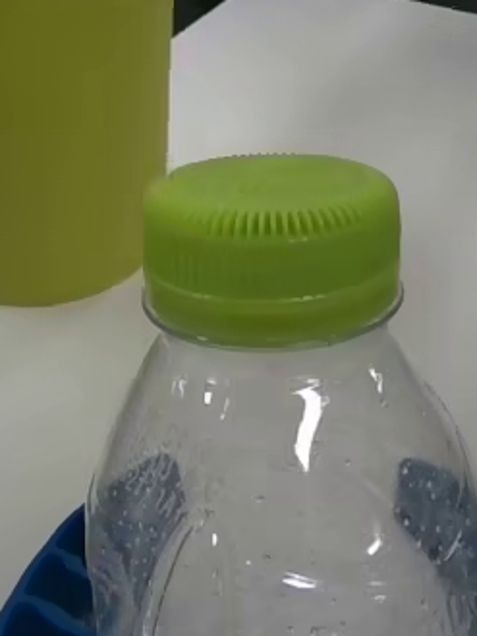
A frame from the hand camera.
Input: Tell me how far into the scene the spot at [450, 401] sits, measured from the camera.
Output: The depth is 426 millimeters.
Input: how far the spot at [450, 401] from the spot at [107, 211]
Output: roughly 227 millimeters
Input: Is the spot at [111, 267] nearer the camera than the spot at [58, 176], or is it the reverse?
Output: Looks like the spot at [58, 176].
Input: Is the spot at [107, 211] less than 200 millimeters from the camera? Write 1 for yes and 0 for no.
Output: 0
